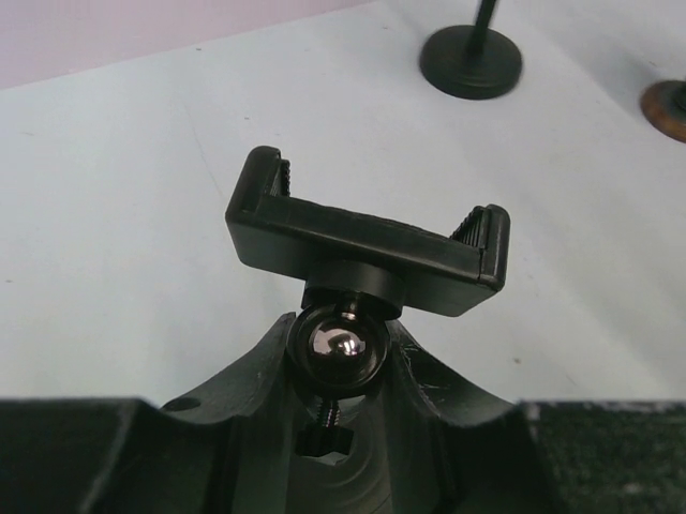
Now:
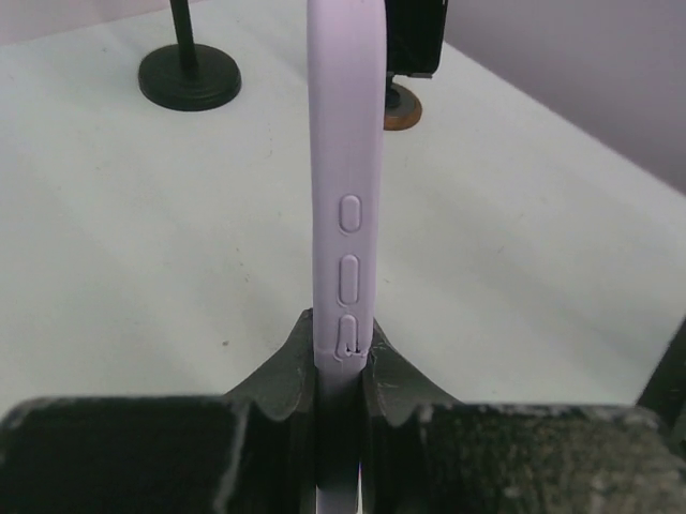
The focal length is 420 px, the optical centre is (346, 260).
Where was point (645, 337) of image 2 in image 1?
out of view
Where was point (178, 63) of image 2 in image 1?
[463, 47]
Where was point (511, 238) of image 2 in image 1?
out of view
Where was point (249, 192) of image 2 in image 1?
[529, 198]
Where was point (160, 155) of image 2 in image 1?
[438, 143]
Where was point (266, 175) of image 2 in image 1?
[547, 181]
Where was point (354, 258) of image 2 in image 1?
moved
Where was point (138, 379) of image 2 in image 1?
hidden
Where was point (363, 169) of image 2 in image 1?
moved
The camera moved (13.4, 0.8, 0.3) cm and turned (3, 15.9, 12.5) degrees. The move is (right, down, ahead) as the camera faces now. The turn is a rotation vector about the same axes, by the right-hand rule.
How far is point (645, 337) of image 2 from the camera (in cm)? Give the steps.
In image 1: out of view, so can't triangulate
Estimated depth ≈ 37.2 cm
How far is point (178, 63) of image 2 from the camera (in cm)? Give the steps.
In image 1: (463, 47)
Lens distortion: small
Without the rotation = (463, 47) rotated by (-3, -15.9, -12.5) degrees = (299, 71)
Shift in x = 299 - 178 = 121 px
Pixels from centre = 299 - 346 = -47 px
Depth = (focal length × move right - pixels from centre × move ahead) / shift = (420 × 13.4 - (-47) × 0.3) / 121 = (5628 - (-14.1)) / 121 = 5642.1 / 121 = 46.6 cm
